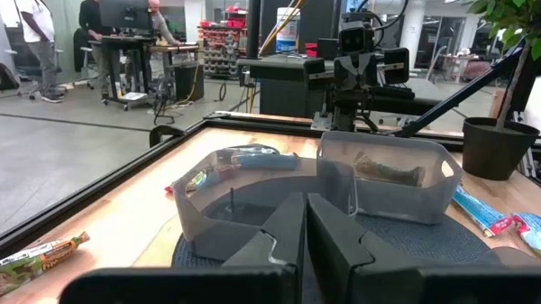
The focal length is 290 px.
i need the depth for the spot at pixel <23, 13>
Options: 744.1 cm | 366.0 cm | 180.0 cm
366.0 cm
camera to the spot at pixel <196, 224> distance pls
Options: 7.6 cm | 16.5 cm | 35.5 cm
35.5 cm
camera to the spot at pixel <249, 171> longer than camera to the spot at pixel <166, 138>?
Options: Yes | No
No
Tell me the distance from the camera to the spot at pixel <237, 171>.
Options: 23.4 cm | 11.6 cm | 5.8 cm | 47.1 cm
47.1 cm
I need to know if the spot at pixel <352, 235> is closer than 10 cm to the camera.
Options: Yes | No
Yes
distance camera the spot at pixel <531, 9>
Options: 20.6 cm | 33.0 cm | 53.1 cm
53.1 cm
